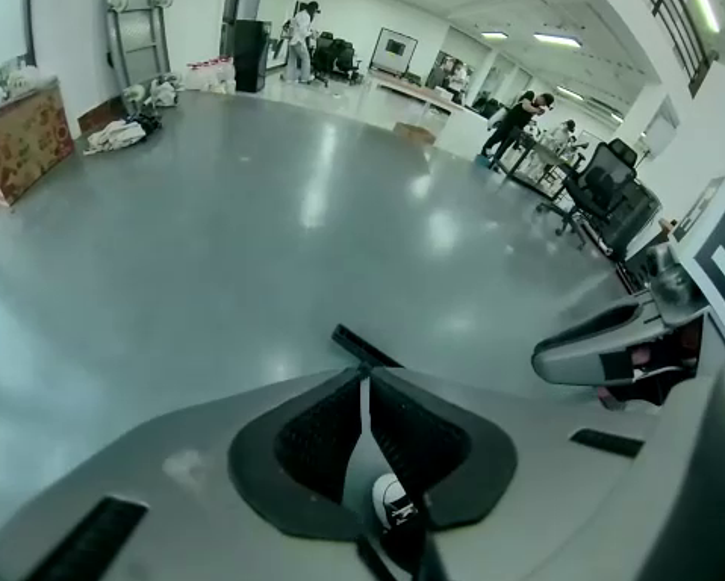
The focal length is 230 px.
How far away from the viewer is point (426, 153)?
1758 millimetres

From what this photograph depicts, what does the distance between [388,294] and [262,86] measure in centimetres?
364.9

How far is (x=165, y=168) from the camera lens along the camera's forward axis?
792 mm

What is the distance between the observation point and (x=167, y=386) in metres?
0.44

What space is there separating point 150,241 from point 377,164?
1301mm

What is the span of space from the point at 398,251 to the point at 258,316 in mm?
589

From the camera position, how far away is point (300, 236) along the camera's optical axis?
818 mm

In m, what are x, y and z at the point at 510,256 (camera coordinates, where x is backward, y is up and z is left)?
(-1.167, 0.174, -0.850)

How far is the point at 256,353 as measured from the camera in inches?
22.19

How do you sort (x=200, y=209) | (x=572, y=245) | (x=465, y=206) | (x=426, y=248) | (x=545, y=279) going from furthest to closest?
(x=572, y=245)
(x=465, y=206)
(x=545, y=279)
(x=426, y=248)
(x=200, y=209)

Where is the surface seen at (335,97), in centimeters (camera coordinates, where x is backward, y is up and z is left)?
(-297.9, 317.9, 46.7)

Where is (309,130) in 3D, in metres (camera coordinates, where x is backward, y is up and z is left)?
(-1.394, 1.150, 0.393)

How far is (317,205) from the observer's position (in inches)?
37.11

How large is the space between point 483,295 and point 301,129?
160.3cm

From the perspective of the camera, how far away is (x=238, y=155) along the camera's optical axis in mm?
996

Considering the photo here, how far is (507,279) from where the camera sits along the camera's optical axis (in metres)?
1.04

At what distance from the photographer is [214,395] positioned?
0.48 meters

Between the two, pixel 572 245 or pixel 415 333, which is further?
pixel 572 245

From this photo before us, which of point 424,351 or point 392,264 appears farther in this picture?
point 392,264

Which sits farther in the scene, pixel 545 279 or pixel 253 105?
pixel 253 105

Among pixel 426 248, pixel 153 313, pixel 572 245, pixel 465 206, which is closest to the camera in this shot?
pixel 153 313

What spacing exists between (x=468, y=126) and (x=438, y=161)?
2.96 m

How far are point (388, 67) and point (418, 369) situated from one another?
2.80 metres
